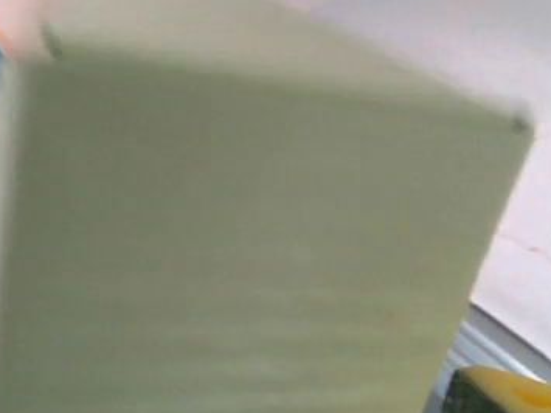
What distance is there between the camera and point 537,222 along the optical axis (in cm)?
22.2

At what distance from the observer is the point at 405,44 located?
22.1 centimetres

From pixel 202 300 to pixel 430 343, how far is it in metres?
0.03

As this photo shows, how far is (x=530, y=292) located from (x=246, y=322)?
22.6cm

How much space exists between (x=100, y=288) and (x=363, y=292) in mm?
27

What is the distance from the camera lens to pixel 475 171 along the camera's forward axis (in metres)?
0.06

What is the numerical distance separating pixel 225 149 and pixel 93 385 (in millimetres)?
26

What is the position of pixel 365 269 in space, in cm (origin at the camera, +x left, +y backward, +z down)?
(-0.9, -6.4, 0.6)

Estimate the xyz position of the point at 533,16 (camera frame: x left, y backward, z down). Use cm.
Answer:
(-6.8, -16.4, -5.1)

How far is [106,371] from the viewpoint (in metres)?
0.06

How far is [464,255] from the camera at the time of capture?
6.8 centimetres

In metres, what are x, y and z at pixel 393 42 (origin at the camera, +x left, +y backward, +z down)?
(-0.044, -0.227, -0.061)

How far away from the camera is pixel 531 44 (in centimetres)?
17.1

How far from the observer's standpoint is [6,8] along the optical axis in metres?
0.63

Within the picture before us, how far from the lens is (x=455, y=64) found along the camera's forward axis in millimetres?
205

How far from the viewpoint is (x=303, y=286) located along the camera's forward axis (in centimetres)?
6.3

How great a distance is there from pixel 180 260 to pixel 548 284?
219 millimetres
